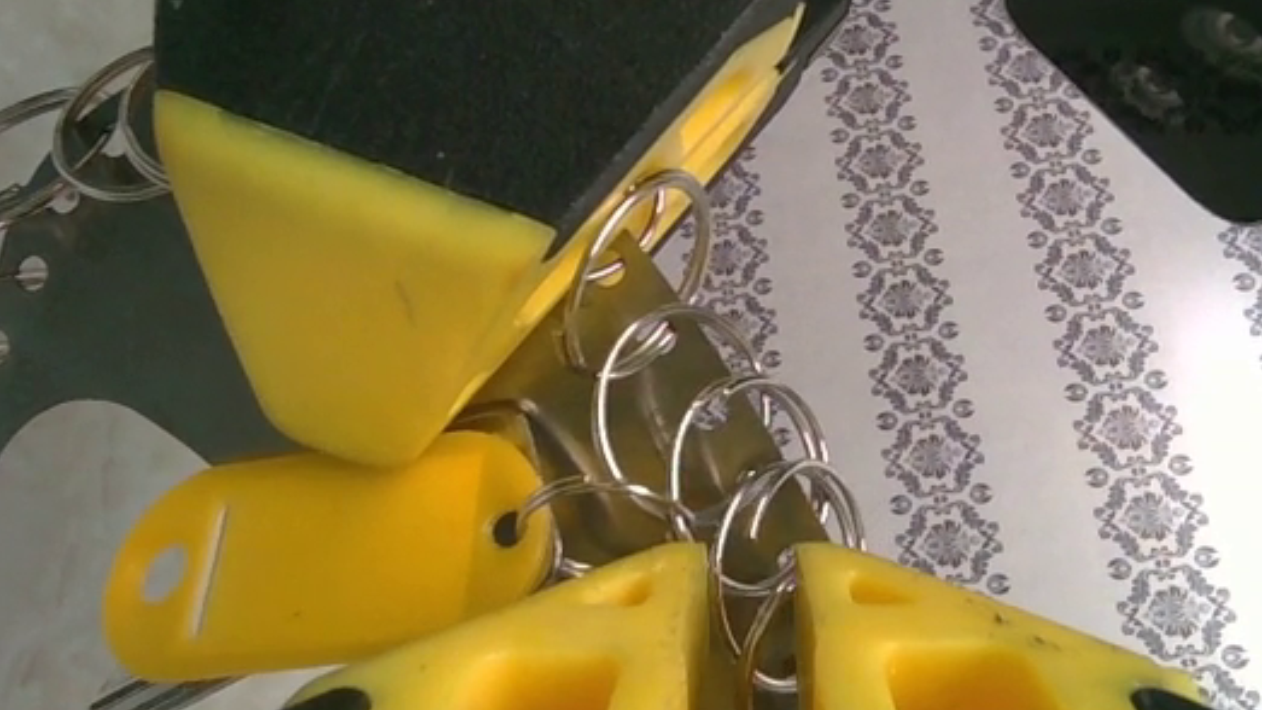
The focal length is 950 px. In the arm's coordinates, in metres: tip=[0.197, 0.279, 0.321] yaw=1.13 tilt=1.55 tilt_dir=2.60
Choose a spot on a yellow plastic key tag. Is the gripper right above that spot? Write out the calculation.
Yellow plastic key tag: at (283, 563)
Where the gripper would land: (755, 588)
Offset right in the image ≈ -0.013 m
Offset up in the image ≈ 0.000 m
Image right, in the arm's axes = (cos(yaw), sin(yaw)) = (cos(1.13), sin(1.13)) = (0.427, 0.904)
Image up, in the arm's axes = (-sin(yaw), cos(yaw)) = (-0.904, 0.427)
Move = offset right × image right + offset up × image up = -0.013 × (0.427, 0.904) + 0.000 × (-0.904, 0.427) = (-0.006, -0.012) m
Target = tip + move = (0.197, 0.279) + (-0.006, -0.012) = (0.191, 0.267) m
Distance to move = √((-0.006)² + (-0.012)²) = 0.013 m
Lined up (within 0.02 m)? 0.013 < 0.02, so yes
